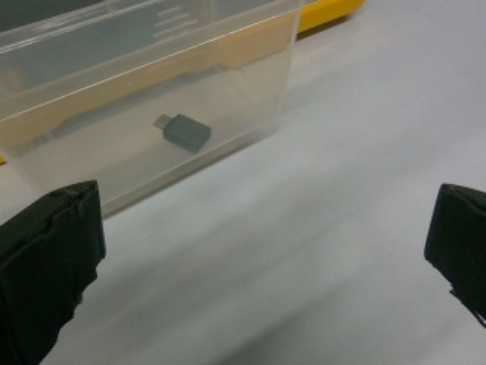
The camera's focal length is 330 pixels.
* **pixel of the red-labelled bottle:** No red-labelled bottle visible.
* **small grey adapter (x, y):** <186, 133>
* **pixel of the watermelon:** Watermelon not found.
